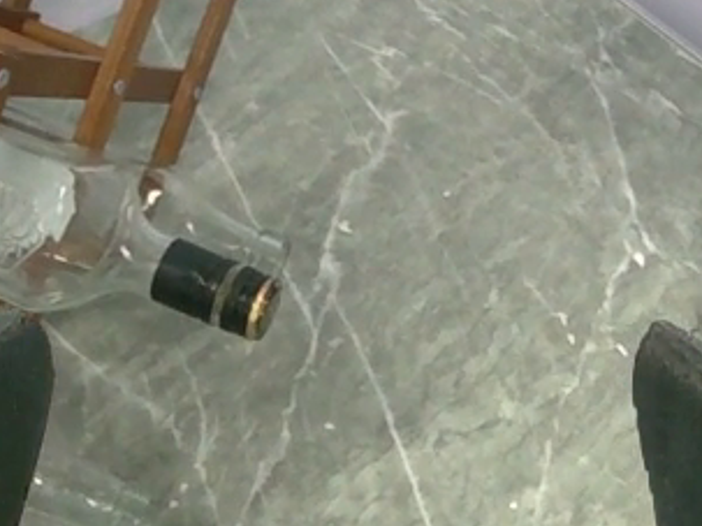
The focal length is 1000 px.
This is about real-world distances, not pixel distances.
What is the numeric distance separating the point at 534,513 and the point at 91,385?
0.823ft

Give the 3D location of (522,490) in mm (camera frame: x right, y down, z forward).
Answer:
(94, 123, 550)

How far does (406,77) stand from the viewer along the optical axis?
735 mm

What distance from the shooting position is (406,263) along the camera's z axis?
0.633 m

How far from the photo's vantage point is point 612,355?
609 mm

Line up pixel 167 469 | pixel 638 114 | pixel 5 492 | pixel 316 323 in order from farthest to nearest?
pixel 638 114 > pixel 316 323 > pixel 167 469 > pixel 5 492

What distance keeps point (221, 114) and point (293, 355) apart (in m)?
0.196

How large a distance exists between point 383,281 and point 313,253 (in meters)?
0.047

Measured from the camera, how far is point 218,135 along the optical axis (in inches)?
26.68

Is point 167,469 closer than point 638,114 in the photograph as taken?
Yes

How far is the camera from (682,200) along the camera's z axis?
69.3cm

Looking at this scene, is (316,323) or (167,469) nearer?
(167,469)

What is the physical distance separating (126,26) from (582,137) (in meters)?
0.371

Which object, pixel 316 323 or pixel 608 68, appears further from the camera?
pixel 608 68

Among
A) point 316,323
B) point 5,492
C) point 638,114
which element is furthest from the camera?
point 638,114

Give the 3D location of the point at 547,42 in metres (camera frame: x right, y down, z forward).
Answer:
(0.156, -0.174, 0.779)

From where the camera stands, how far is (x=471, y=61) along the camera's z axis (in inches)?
29.64

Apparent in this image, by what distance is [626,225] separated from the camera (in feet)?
2.207

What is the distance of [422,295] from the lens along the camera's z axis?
0.620 metres

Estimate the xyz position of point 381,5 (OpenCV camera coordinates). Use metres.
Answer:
(0.024, -0.203, 0.781)

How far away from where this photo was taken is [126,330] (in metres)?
0.581

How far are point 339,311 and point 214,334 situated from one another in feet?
0.248

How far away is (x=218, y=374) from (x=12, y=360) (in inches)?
17.30
